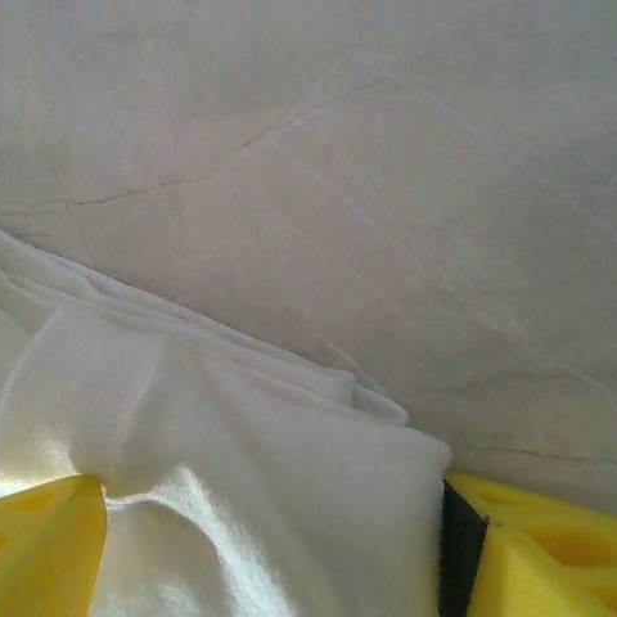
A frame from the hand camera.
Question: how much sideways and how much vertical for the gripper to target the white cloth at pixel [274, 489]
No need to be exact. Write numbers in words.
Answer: Right: zero centimetres and up: one centimetre

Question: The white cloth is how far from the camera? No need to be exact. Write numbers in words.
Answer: Eight centimetres

